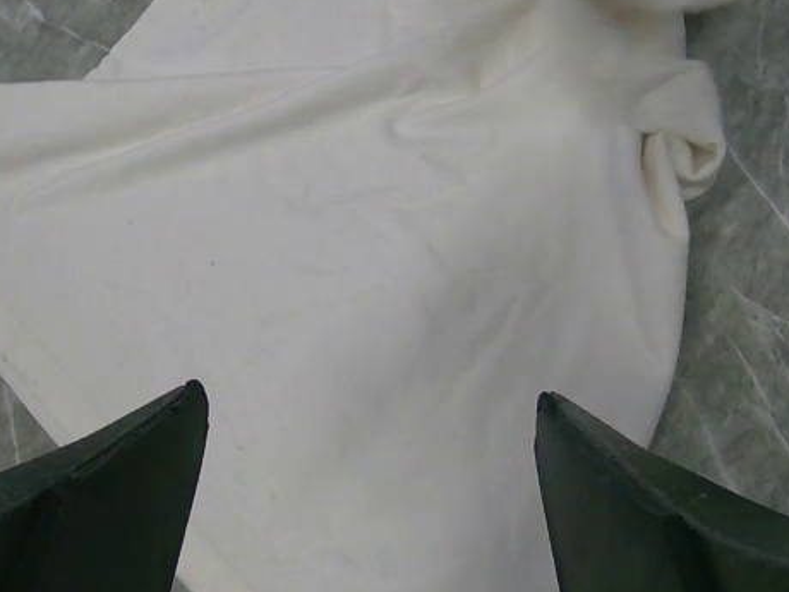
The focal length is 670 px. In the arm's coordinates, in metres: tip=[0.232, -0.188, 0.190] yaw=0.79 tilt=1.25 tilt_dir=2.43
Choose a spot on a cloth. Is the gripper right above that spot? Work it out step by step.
Cloth: pixel (366, 187)
Spot straight below the gripper: (461, 494)
Gap right in the picture ≈ -0.048 m
Gap up in the picture ≈ 0.165 m
Picture right, in the arm's axes = (cos(yaw), sin(yaw)) = (cos(0.79), sin(0.79)) = (0.704, 0.710)
Picture up, in the arm's axes = (-sin(yaw), cos(yaw)) = (-0.710, 0.704)
Move = gap right × picture right + gap up × picture up = -0.048 × (0.704, 0.710) + 0.165 × (-0.710, 0.704) = (-0.151, 0.082) m
New position = tip + move = (0.232, -0.188) + (-0.151, 0.082) = (0.081, -0.106) m
Length of the move = √((-0.151)² + 0.082²) = 0.172 m
Lined up (within 0.02 m)? 0.172 ≥ 0.02, so no
